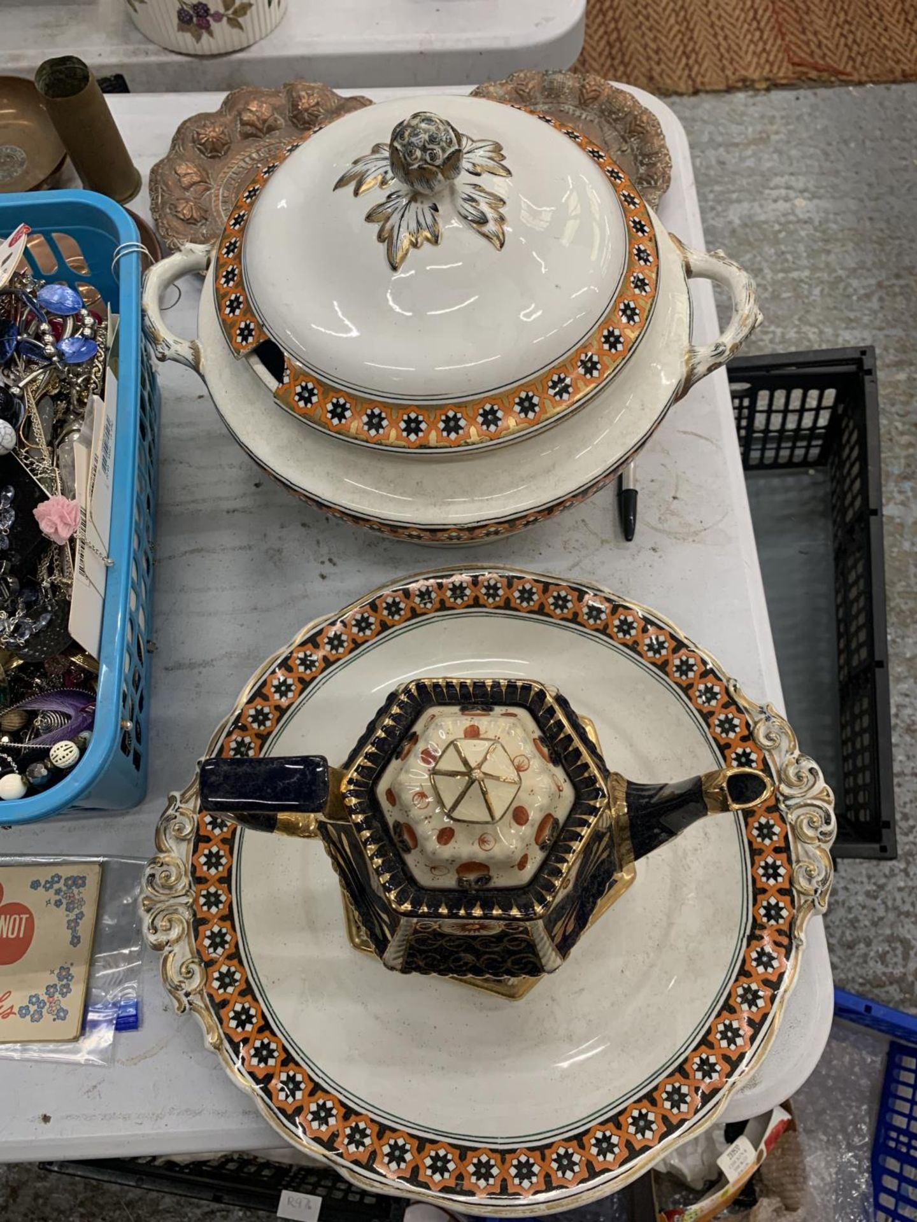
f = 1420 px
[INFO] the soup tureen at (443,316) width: 31.0 centimeters.
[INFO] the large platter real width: 34.1 centimeters.
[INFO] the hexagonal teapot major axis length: 25.2 centimeters.
